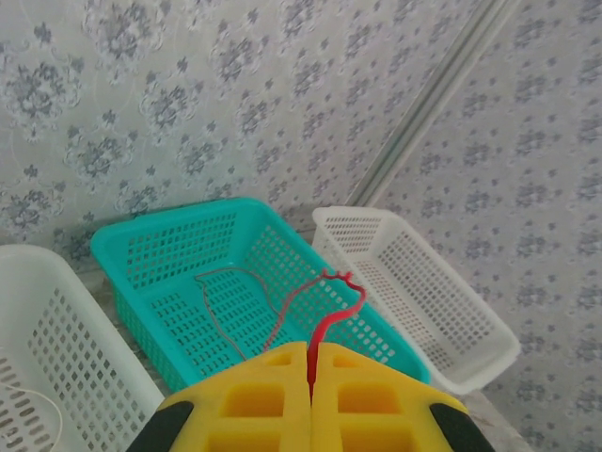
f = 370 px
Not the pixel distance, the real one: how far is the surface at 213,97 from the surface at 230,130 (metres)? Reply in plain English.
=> roughly 0.057 m
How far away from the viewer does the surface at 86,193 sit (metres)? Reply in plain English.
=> 0.395 m or so.
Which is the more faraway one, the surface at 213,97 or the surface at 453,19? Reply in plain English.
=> The surface at 453,19 is more distant.
